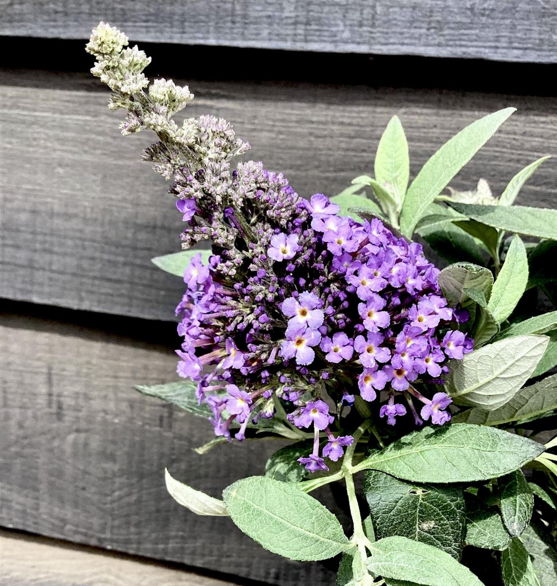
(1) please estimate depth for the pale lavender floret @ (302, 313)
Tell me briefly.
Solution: 18.7 cm from the camera.
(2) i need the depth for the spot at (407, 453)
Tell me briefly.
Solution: 19.5 cm, roughly.
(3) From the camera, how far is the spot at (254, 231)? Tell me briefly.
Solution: Roughly 19.5 cm from the viewpoint.
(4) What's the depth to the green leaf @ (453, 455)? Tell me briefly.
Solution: 19.0 cm from the camera.
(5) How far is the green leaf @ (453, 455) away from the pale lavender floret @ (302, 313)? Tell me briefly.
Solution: ~5.1 cm
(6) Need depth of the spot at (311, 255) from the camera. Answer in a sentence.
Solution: I'd estimate 19.6 cm.
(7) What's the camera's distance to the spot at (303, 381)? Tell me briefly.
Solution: 19.6 cm.
